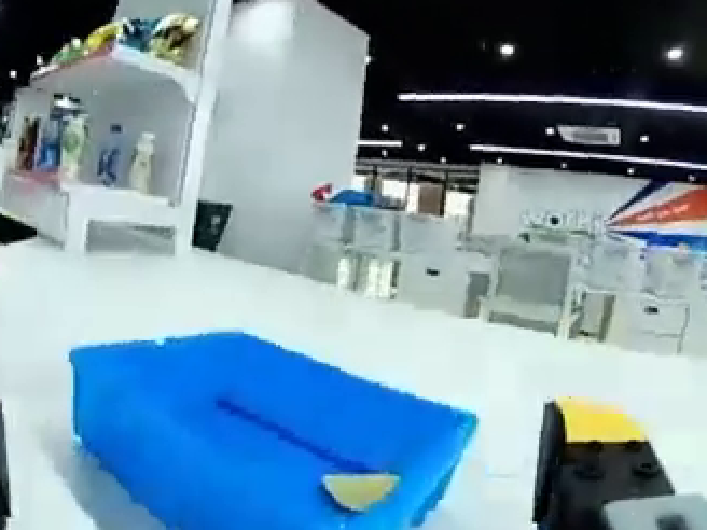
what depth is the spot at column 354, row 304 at approx. 981 millimetres
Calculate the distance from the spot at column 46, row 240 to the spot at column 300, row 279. approx. 698 millimetres
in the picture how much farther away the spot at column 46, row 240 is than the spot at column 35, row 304 approx. 483 millimetres
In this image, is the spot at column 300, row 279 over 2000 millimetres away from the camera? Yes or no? no
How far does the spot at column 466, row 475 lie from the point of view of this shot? approx. 340 millimetres
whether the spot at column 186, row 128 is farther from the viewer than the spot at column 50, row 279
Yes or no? yes
